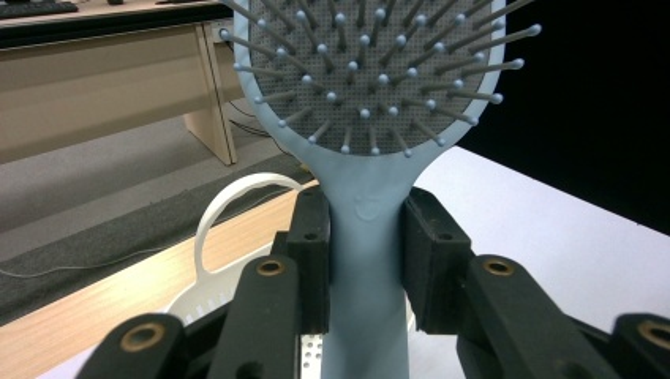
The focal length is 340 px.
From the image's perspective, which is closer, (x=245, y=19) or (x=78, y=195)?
(x=245, y=19)

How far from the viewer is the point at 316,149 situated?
8.7 cm

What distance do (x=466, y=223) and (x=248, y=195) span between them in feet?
4.441

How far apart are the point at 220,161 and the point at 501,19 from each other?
1.903 metres

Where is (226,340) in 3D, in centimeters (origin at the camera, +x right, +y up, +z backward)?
(-1.7, -2.3, -5.3)

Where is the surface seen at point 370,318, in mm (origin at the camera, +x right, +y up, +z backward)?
(10, -35, -94)

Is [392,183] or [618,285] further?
[618,285]

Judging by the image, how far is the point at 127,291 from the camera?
1.196 feet

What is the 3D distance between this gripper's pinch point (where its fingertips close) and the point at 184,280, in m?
0.328

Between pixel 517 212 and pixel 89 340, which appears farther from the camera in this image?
pixel 517 212

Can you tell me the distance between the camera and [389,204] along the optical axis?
0.091 metres

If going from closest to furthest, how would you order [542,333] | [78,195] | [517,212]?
[542,333] → [517,212] → [78,195]

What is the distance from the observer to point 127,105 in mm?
1392

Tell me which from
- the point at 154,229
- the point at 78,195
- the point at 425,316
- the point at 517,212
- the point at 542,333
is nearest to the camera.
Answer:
the point at 542,333

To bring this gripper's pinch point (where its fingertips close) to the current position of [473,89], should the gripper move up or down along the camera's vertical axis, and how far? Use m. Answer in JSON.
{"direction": "up", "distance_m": 0.033}

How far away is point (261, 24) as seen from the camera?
0.076 meters

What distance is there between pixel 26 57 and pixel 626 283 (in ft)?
5.358

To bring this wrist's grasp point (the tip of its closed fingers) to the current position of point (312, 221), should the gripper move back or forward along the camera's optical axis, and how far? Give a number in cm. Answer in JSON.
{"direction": "back", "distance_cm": 2.9}

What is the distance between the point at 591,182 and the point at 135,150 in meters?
2.102

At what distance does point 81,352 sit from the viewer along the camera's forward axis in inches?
12.15

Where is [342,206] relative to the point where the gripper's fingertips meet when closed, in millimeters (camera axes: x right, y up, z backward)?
(-8, 3, 22)

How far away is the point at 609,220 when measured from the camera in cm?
41.3

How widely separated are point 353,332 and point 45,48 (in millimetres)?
1537

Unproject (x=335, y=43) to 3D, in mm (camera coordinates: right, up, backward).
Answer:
(0, 35, -80)

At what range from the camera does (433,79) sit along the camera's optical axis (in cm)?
8.3

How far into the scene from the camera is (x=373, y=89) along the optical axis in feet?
0.273

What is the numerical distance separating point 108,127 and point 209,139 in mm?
542
